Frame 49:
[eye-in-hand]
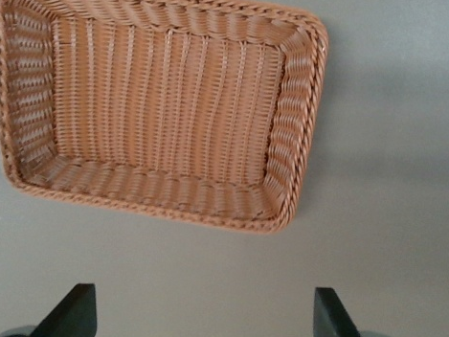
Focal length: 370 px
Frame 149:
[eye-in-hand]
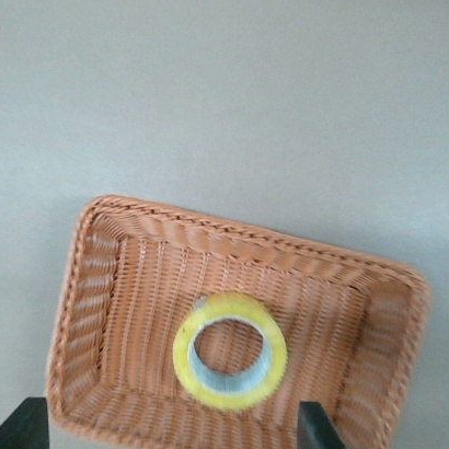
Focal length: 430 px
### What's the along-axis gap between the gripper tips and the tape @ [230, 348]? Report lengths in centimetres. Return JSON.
{"answer_cm": 30.3}

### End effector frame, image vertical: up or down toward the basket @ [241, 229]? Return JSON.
{"answer": "up"}

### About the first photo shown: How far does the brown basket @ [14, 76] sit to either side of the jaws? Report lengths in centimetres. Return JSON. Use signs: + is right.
{"right_cm": -22.7}

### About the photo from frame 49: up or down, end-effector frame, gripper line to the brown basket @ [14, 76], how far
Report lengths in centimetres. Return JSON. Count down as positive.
{"down_cm": -14.0}

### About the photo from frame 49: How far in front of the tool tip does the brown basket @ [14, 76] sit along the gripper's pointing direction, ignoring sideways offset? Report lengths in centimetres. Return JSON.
{"answer_cm": 25.5}

